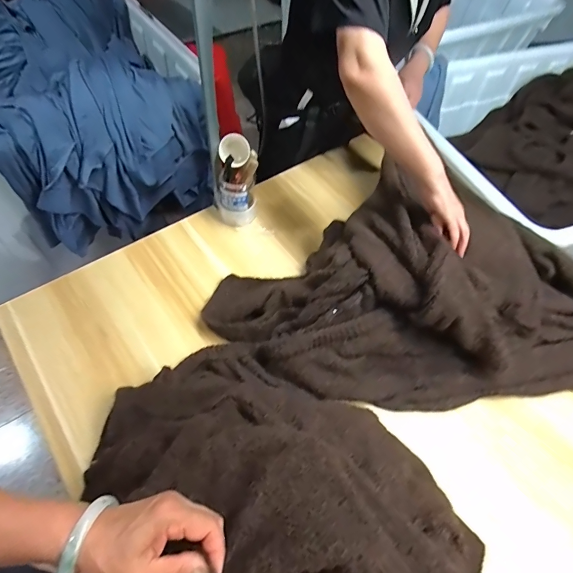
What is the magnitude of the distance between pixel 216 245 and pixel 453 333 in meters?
0.529

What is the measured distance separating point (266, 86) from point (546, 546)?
40.65 inches

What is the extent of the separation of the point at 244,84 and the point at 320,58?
28.5 cm

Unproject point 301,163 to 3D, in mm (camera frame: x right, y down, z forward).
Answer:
(39, -319, 960)

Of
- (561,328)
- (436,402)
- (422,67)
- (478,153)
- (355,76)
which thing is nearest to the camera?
(355,76)

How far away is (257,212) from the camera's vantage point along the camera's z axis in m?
0.880

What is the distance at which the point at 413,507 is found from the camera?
0.455 metres

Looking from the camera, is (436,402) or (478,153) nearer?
(436,402)

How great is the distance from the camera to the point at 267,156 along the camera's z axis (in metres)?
0.967

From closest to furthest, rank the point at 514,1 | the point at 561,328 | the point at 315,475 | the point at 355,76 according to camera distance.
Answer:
the point at 315,475 → the point at 355,76 → the point at 561,328 → the point at 514,1

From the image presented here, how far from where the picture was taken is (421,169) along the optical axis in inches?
24.20

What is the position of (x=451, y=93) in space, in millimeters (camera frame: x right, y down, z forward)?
(563, -658, 1264)

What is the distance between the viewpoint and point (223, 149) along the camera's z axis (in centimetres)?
76.0

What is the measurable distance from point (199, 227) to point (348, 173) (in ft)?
1.358

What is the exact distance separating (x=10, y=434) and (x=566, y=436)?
5.081ft

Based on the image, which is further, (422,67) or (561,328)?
(422,67)

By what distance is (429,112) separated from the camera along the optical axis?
1.197m

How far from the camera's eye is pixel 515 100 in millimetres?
1347

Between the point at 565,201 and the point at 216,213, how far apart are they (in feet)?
3.558

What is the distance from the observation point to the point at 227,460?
40.7 centimetres

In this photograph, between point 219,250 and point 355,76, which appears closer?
point 355,76

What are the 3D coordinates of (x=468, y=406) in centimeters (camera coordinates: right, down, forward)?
(31.8, 21.0, 64.8)

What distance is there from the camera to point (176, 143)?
101.0 cm
